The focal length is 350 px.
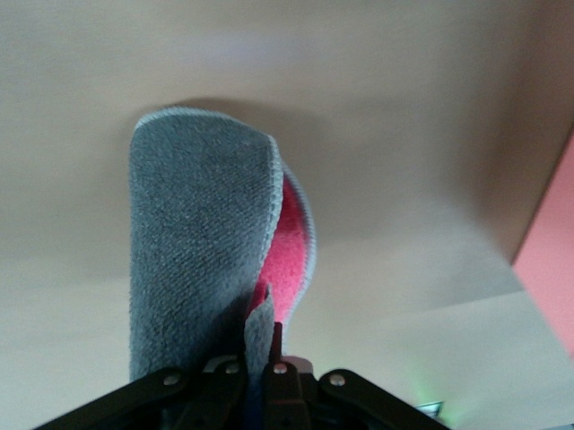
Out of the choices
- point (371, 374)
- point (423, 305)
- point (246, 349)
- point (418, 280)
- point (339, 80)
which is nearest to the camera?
point (246, 349)

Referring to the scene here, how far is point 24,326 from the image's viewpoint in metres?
0.27

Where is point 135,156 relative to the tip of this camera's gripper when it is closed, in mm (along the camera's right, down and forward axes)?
(-64, -89, 4)

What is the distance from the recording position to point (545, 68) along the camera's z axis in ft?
0.64

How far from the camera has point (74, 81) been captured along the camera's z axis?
0.542 ft

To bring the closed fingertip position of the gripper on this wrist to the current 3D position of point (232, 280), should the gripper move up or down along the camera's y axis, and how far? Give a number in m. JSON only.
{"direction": "up", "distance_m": 0.035}

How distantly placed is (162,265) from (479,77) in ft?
0.64

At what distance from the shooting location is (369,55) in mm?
177

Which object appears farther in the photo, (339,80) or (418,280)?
(418,280)

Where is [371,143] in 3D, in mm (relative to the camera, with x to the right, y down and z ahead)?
(50, -44, 212)

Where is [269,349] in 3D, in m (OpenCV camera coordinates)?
(-0.007, 0.051, 0.131)

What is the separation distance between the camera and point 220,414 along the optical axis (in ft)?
0.29

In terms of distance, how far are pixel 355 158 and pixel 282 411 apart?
0.524 feet

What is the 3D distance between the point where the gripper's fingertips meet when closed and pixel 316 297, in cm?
14.5

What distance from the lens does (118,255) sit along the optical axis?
0.784 feet

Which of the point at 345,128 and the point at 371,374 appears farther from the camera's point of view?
the point at 371,374

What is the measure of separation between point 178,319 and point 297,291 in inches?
2.87

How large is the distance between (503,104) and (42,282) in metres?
0.33

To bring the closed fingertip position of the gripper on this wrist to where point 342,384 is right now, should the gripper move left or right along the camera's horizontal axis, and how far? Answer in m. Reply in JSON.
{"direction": "right", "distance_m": 0.027}

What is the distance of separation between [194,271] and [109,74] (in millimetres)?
108

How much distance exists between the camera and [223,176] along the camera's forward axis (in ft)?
0.50

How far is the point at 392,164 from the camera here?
0.733 feet

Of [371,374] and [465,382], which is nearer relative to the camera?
[371,374]

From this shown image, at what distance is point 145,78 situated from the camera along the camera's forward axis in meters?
0.17

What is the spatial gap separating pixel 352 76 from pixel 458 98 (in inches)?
2.67

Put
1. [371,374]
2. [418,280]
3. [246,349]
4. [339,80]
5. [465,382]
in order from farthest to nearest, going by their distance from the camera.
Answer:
[465,382], [371,374], [418,280], [339,80], [246,349]

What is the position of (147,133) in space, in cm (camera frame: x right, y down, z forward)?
(-6.9, -4.0, 16.9)
